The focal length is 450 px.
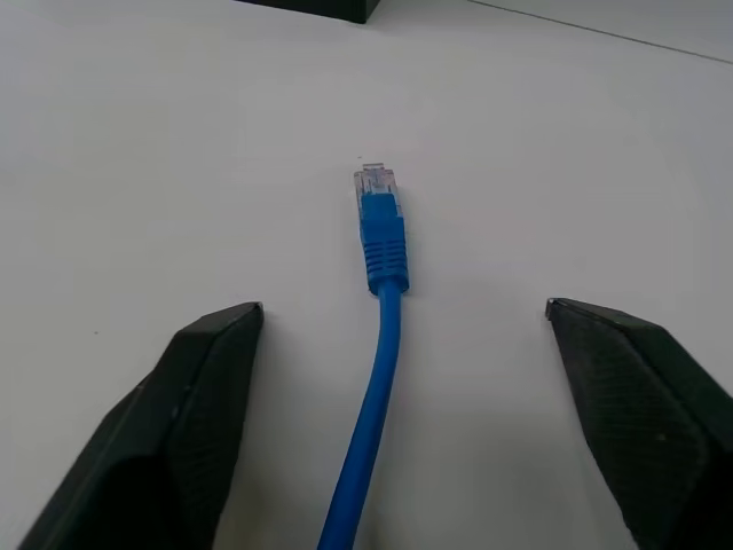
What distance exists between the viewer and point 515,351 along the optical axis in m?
0.106

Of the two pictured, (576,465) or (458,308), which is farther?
(458,308)

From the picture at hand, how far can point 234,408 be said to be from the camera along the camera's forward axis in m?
0.079

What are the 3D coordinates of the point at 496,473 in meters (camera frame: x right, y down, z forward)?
(0.027, 0.039, 0.089)

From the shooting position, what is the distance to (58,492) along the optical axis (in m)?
0.058

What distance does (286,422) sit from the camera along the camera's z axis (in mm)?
93

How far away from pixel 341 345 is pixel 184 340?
1.59 inches

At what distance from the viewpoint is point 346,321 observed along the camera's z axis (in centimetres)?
10.9

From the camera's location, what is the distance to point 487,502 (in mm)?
86

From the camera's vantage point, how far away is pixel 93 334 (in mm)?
104

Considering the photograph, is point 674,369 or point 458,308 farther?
point 458,308

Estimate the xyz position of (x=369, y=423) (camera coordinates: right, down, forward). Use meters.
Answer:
(0.001, 0.029, 0.087)

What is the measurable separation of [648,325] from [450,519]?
4.9 centimetres

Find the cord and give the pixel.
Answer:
(384,265)

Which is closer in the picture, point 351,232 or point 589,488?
point 589,488

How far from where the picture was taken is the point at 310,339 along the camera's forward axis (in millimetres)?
105

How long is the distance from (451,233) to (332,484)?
0.240ft
